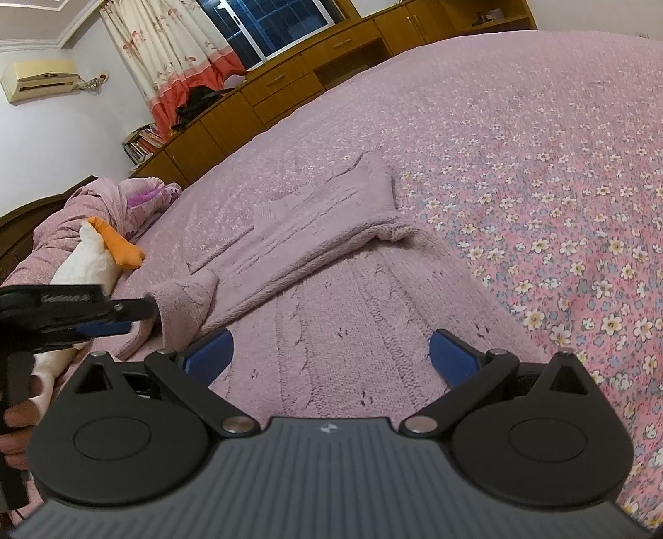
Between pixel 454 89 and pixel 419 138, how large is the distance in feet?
0.595

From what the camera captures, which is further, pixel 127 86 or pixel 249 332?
pixel 127 86

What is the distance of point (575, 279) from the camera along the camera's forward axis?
12.5 centimetres

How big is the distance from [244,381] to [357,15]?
3057 mm

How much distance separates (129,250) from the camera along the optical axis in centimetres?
77.5

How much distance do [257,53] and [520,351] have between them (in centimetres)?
308.0

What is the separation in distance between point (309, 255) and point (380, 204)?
0.236ft

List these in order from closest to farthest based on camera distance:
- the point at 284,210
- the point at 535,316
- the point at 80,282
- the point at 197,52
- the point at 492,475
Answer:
the point at 492,475 < the point at 535,316 < the point at 284,210 < the point at 80,282 < the point at 197,52

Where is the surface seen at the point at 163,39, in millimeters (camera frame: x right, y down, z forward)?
(-1461, -1915, 1871)

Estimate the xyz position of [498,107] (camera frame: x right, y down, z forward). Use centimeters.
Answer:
(20.4, -18.7, 30.7)

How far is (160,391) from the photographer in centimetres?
7.1

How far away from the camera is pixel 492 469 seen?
1.54 inches

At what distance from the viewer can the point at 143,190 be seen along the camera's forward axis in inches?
52.87

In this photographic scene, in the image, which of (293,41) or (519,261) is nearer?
(519,261)

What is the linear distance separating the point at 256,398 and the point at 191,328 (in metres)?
0.119

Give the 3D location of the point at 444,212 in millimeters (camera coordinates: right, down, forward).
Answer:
(87, -36, 226)

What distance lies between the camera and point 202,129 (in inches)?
84.72

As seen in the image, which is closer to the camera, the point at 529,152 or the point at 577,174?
the point at 577,174

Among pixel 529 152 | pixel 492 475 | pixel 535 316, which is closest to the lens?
pixel 492 475

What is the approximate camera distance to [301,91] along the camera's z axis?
6.974 ft

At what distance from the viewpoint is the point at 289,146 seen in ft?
2.364

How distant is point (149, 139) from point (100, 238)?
205.4 cm

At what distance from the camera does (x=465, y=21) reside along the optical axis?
159.1 centimetres
